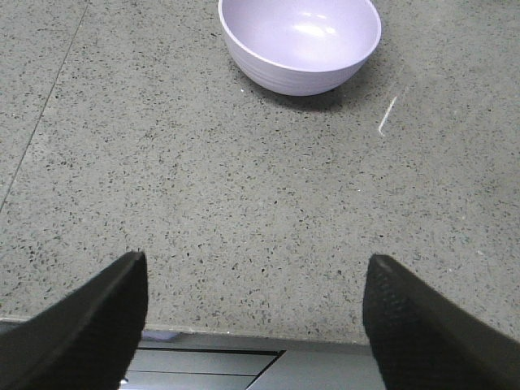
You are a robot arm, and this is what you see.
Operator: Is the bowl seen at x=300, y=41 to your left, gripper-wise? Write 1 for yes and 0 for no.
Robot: 0
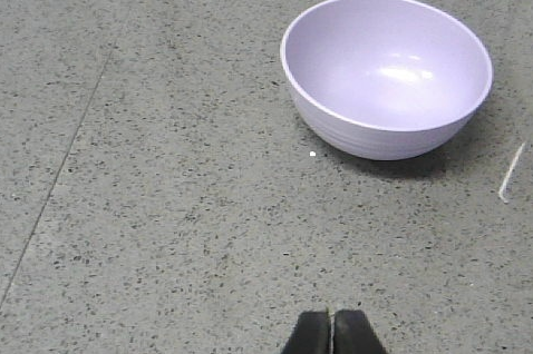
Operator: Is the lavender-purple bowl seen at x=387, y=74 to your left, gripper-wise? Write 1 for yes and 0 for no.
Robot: 0
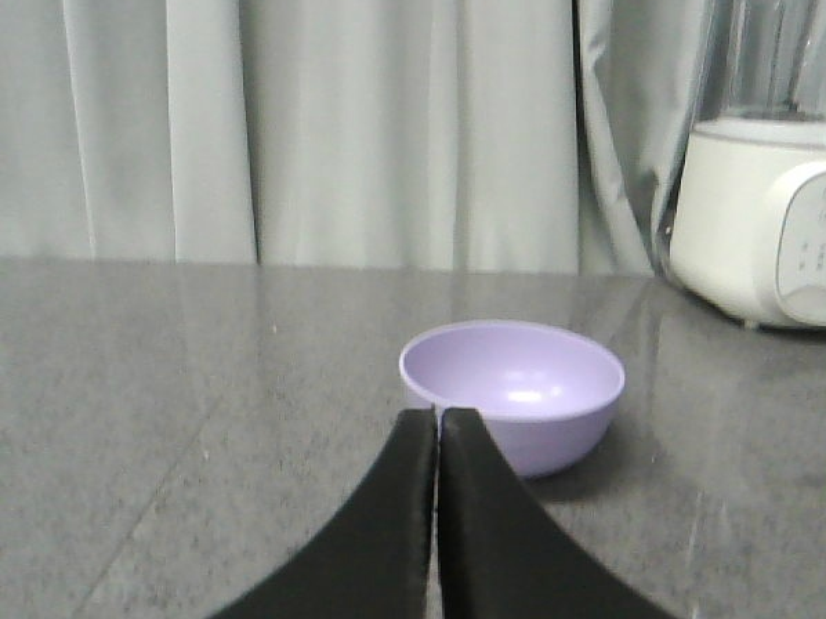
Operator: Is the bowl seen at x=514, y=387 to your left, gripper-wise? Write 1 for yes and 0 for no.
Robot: 0
